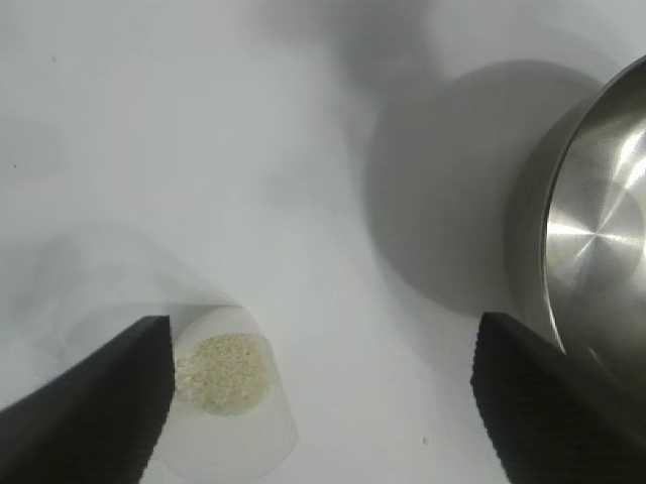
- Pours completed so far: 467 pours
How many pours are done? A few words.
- 467 pours
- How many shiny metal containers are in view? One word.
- One
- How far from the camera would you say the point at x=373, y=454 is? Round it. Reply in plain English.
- It's roughly 34 centimetres from the lens.
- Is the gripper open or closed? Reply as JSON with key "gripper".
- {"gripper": "open"}
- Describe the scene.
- A translucent cup holding pale, rice-like grains stands on a white surface at the lower left. A shiny metal bowl is partly visible at the right, casting a soft shadow. Two dark gripper fingers reach in from the bottom corners.
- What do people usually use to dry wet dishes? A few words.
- A dish towel
